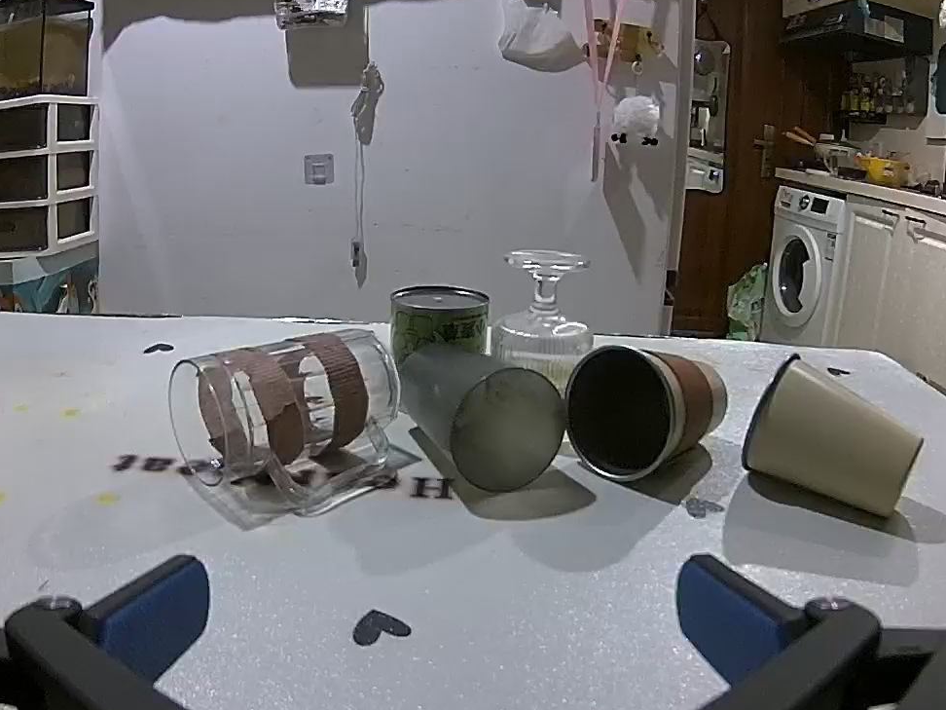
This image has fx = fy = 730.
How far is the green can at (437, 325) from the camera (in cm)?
50.9
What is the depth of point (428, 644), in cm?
28.6
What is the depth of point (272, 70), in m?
1.20
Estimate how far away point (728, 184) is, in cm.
311.5
